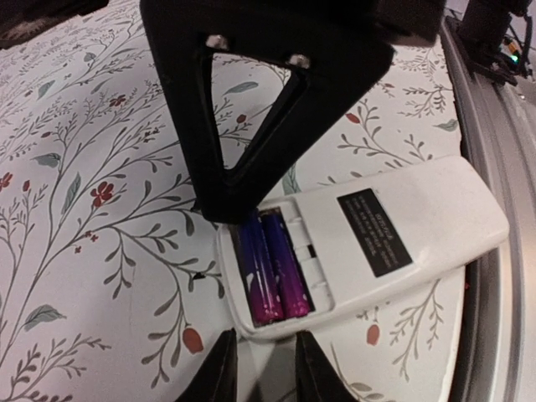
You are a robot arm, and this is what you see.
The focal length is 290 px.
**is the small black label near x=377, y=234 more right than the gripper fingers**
yes

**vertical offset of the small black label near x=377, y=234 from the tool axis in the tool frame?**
You'd move 29 mm up.

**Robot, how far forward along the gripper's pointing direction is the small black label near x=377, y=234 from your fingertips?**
26 mm or so.

